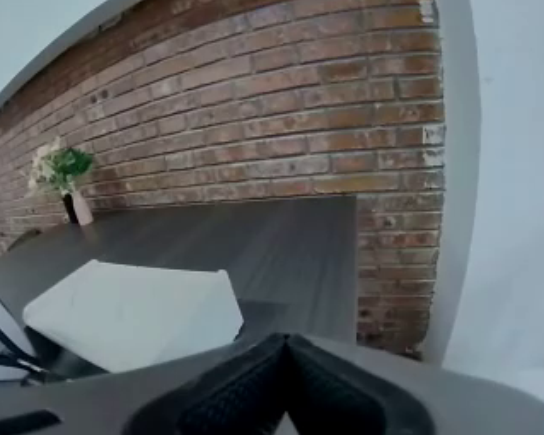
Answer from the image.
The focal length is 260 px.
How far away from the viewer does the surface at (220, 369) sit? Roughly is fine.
About 7 cm.
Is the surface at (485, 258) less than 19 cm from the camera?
No.
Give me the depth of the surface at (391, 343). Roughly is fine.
About 86 cm.
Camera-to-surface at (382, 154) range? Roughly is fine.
About 62 cm.
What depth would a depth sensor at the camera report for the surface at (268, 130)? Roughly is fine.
About 69 cm.
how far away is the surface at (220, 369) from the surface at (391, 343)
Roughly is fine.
About 101 cm.
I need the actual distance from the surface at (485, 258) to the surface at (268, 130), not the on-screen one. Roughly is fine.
About 62 cm.
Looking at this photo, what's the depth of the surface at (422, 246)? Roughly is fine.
About 68 cm.
